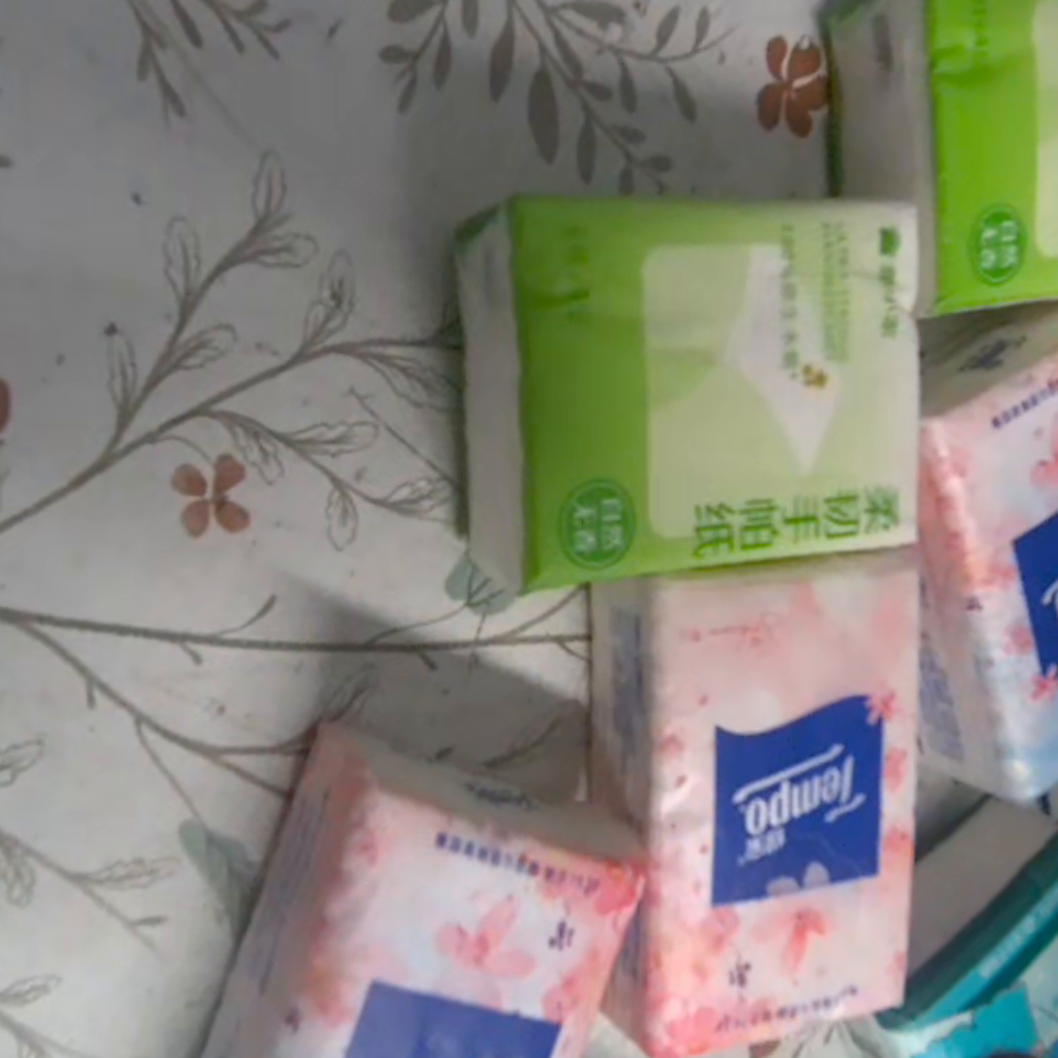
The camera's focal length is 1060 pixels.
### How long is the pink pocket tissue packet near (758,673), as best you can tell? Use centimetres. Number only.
7

